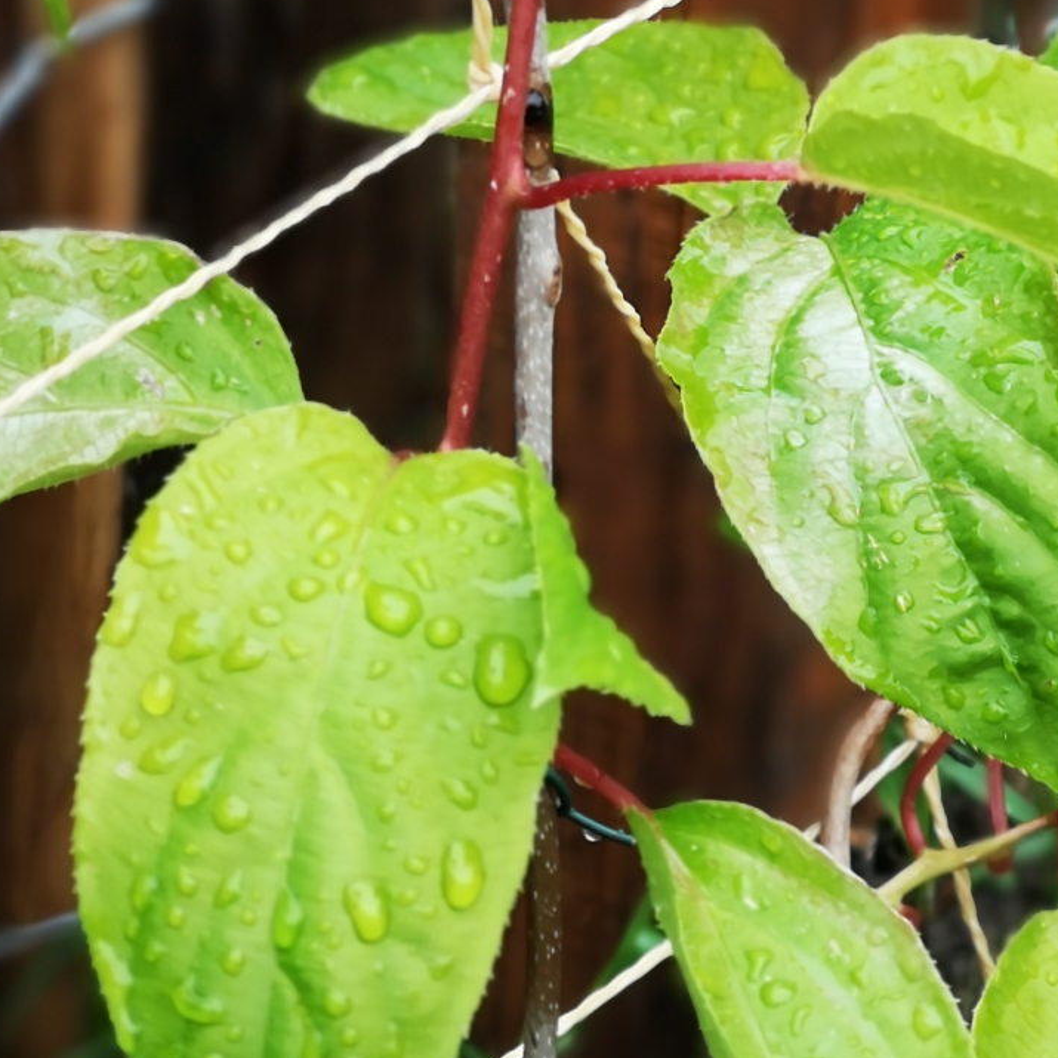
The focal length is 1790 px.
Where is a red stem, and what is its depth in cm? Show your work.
Pixel: (657, 178)
Edge pixels: (527, 193), (796, 166)
Size in the image = sqrt((796 - 527)^2 + (193 - 166)^2) = 270 px
Real size: about 4.0 cm
Depth = focal length * real size / size in the image = 1790 * 4.0 / 270 = 26.5 cm
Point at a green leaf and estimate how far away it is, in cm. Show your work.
Pixel: (604, 98)
Edge pixels: (315, 80), (808, 107)
Size in the image = sqrt((808 - 315)^2 + (107 - 80)^2) = 494 px
Real size: about 9.1 cm
Depth = focal length * real size / size in the image = 1790 * 9.1 / 494 = 33.0 cm
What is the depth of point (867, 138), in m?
0.251
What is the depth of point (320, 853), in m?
0.238
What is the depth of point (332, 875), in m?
0.238
